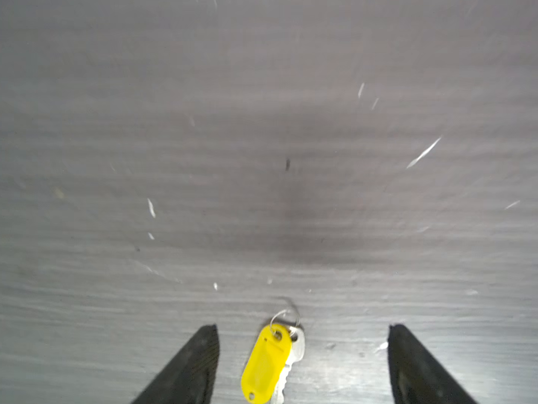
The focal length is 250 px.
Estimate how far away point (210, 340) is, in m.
0.089
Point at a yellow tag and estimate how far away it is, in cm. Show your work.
Location: (272, 350)
Opposite edges: (249, 402), (282, 326)
Size in pixels = sqrt((282 - 249)**2 + (402 - 326)**2) = 83 px
Physical size ~ 5.0 cm
Depth = focal length * physical size / size in pixels = 250 * 5.0 / 83 = 15.1 cm
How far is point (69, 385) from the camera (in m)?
0.173
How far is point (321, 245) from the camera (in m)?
0.165
